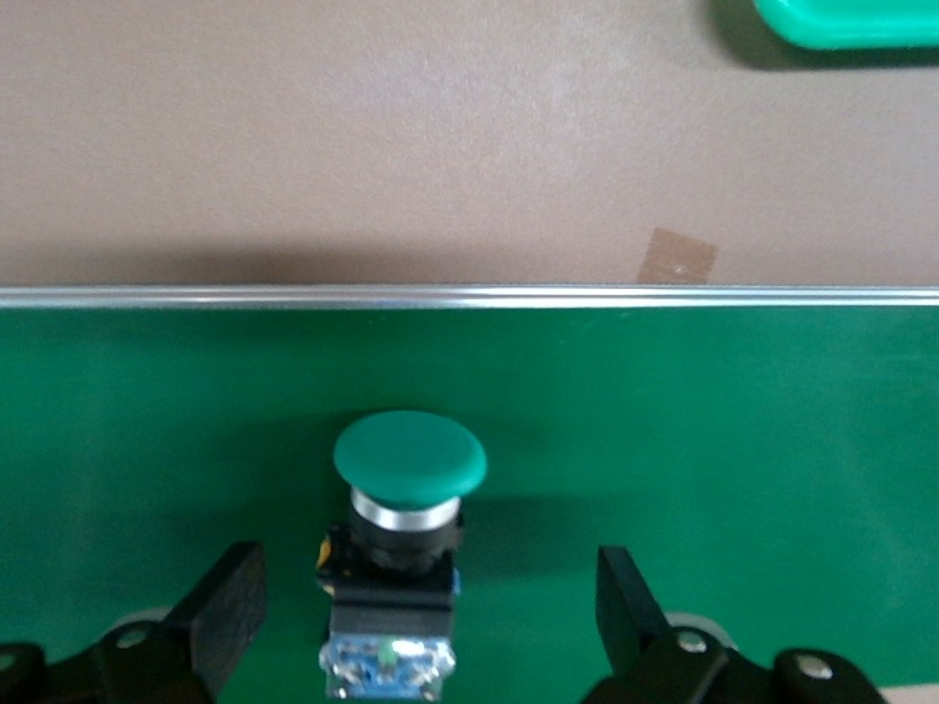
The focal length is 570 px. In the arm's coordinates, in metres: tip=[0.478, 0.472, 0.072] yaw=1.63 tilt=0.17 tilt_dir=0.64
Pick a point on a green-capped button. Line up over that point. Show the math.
Green-capped button: at (404, 544)
Going straight down, the gripper lands at: (435, 560)
Offset right in the picture ≈ -0.009 m
Offset up in the picture ≈ 0.019 m
Picture right, in the arm's axes = (cos(yaw), sin(yaw)) = (cos(1.63), sin(1.63)) = (-0.059, 0.998)
Picture up, in the arm's axes = (-sin(yaw), cos(yaw)) = (-0.998, -0.059)
Move = offset right × picture right + offset up × picture up = -0.009 × (-0.059, 0.998) + 0.019 × (-0.998, -0.059) = (-0.018, -0.010) m
Goal = tip + move = (0.478, 0.472) + (-0.018, -0.010) = (0.460, 0.462) m
Length of the move = √((-0.018)² + (-0.010)²) = 0.021 m
Already lined up (within 0.02 m)? 0.021 ≥ 0.02, so no
